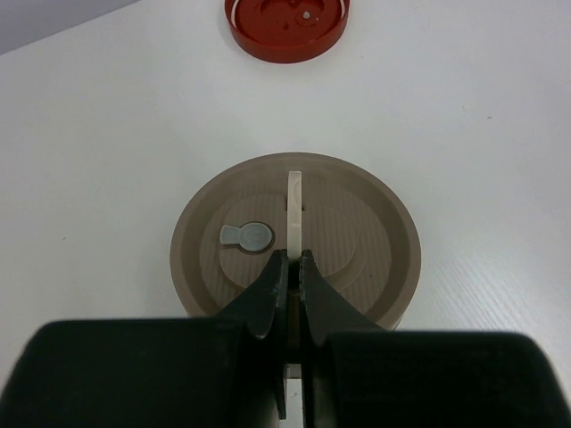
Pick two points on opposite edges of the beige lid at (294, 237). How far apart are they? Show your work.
Real size: about 11.4 cm
Edge pixels: (175, 229), (419, 246)
Apparent size = sqrt((419 - 175)^2 + (246 - 229)^2) = 245 px
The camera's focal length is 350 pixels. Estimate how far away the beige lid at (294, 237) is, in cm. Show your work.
Depth = focal length * real size / apparent size = 350 * 11.4 / 245 = 16.3 cm
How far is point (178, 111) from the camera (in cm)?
31.0
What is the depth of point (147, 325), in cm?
3.5
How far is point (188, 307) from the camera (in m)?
0.144
